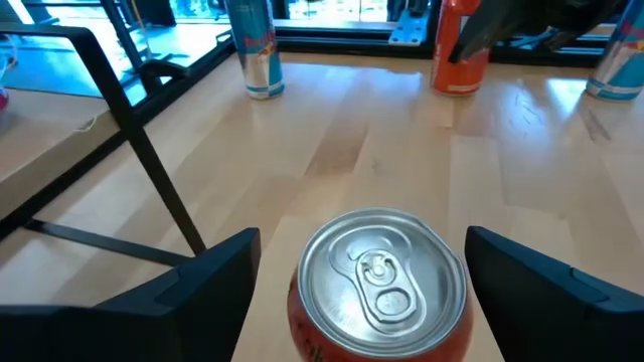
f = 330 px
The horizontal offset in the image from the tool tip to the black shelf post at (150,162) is 10.7 cm left.
